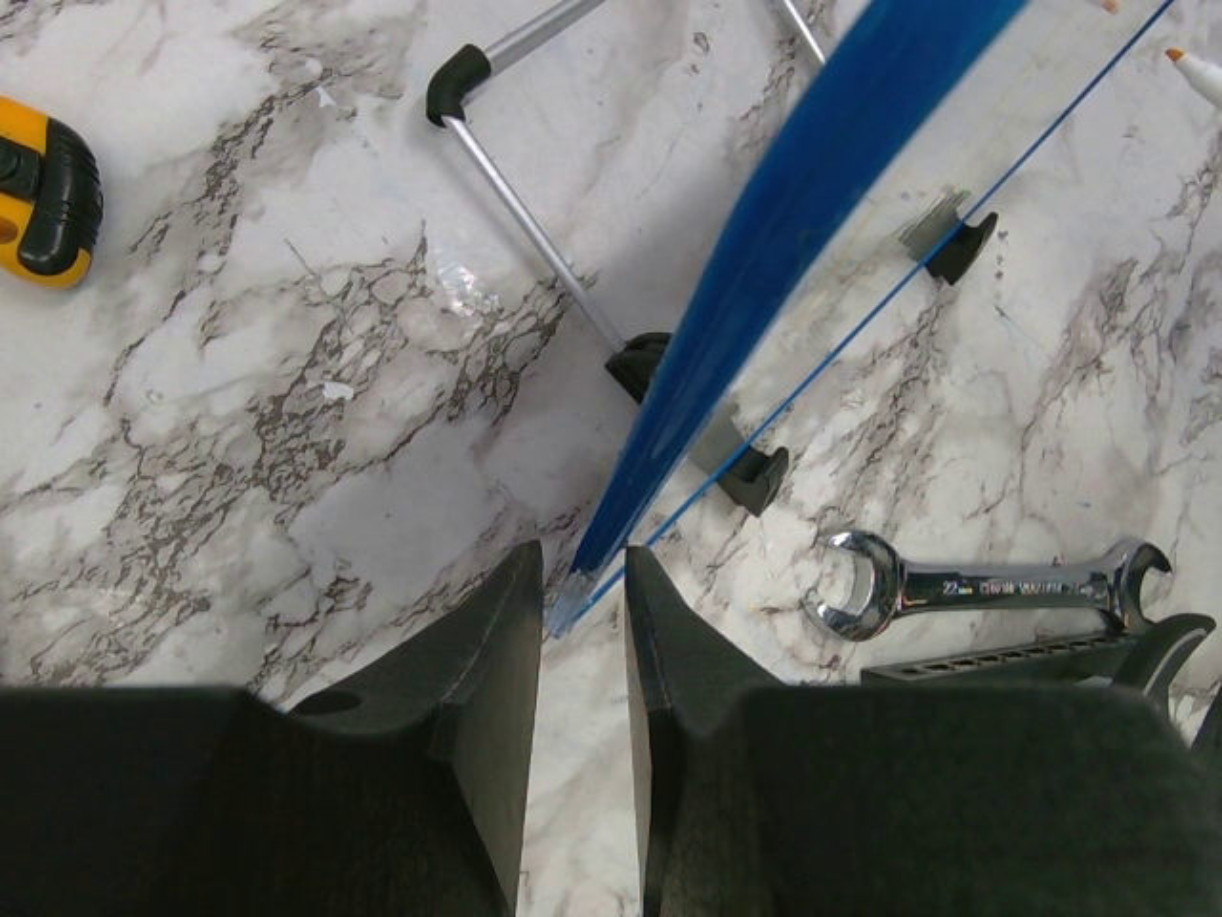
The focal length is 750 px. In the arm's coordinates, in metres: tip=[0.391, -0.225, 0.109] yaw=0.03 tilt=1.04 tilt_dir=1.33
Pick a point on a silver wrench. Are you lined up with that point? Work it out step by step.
Silver wrench: pixel (892, 587)
Spot straight below the gripper: (476, 558)
Gap right in the image ≈ 0.161 m
Gap up in the image ≈ -0.013 m
Image right, in the arm's axes = (cos(yaw), sin(yaw)) = (cos(0.03), sin(0.03)) = (1.000, 0.030)
Image up, in the arm's axes = (-sin(yaw), cos(yaw)) = (-0.030, 1.000)
Move = gap right · image right + gap up · image up = 0.161 · (1.000, 0.030) + (-0.013) · (-0.030, 1.000) = (0.161, -0.008) m
New position = tip + move = (0.391, -0.225) + (0.161, -0.008) = (0.552, -0.233) m
Length of the move = √(0.161² + (-0.008)²) = 0.161 m
Lined up (within 0.02 m)? 0.161 ≥ 0.02, so no
